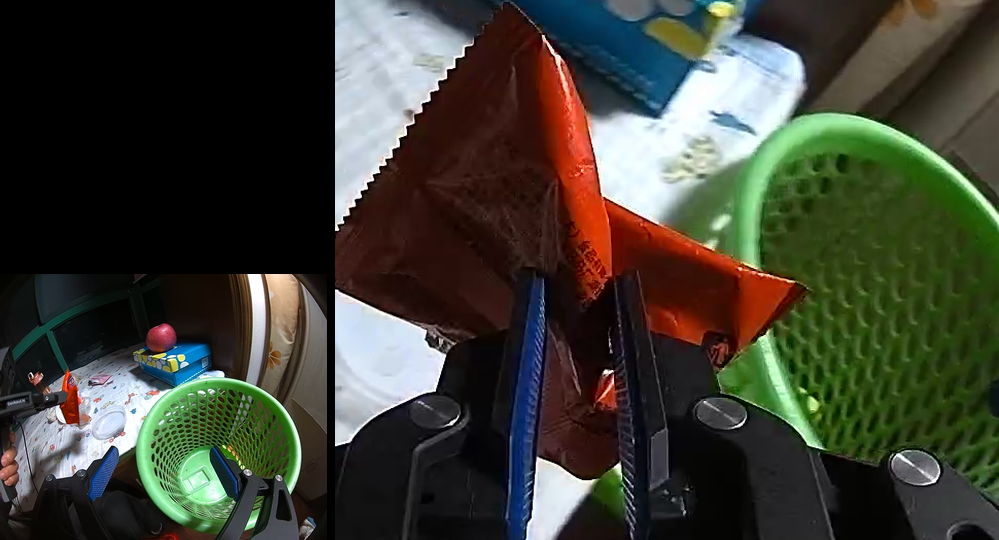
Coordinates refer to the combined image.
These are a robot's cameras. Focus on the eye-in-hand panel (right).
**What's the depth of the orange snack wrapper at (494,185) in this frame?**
around 12.4 cm

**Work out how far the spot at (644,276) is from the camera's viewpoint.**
around 13.5 cm

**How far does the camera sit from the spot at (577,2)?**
around 32.3 cm

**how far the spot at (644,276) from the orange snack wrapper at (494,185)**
around 3.6 cm

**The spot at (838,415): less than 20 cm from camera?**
no

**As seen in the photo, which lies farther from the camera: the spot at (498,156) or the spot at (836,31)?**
the spot at (836,31)

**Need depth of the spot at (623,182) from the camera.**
around 32.9 cm

